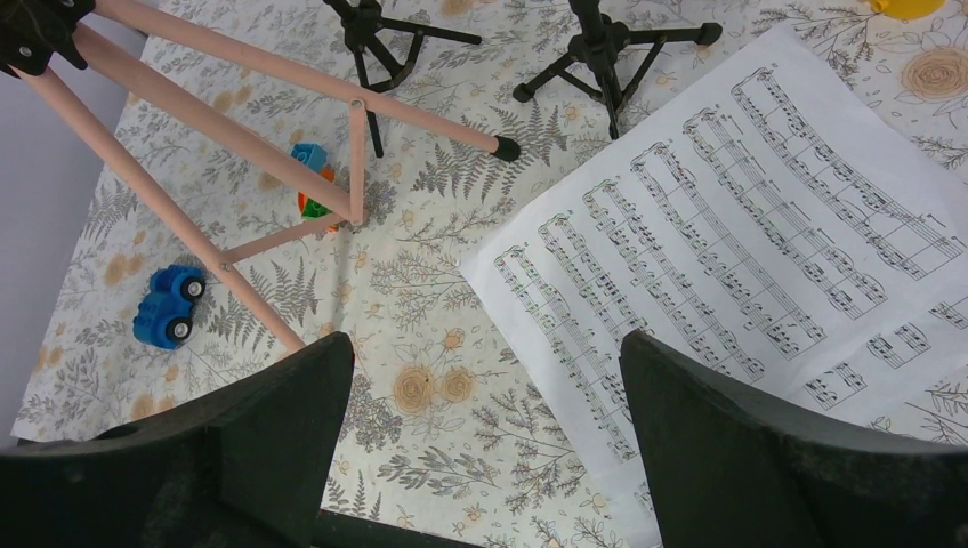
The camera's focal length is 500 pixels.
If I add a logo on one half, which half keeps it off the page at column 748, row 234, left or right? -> left
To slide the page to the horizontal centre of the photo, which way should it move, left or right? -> left
